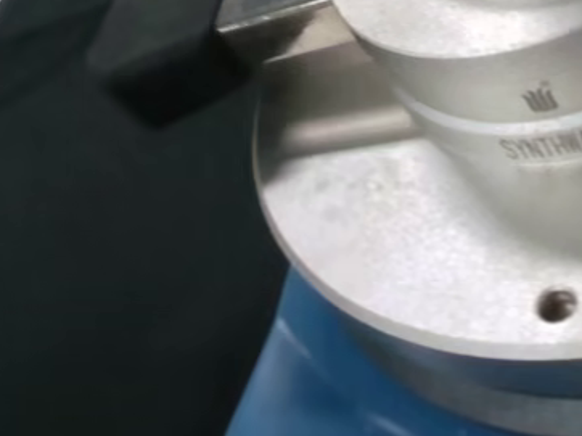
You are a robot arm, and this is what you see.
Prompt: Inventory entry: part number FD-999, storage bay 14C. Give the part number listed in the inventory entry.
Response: The part number is FD-999.

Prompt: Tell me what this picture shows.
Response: It shows a close-up of a round, silver-grey metal part above a blue surface, with a dark background on the left.

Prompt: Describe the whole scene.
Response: A silver-grey metal part with a round flange and a stepped cylindrical body fills the right side, with a small logo and partly cut-off lettering on it. A smooth blue surface shows beneath the flange, and a dark, blocky piece reaches in from the upper left. The rest of the left side is nearly black.

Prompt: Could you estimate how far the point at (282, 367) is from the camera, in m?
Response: 0.207

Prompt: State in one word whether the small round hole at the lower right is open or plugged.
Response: Open

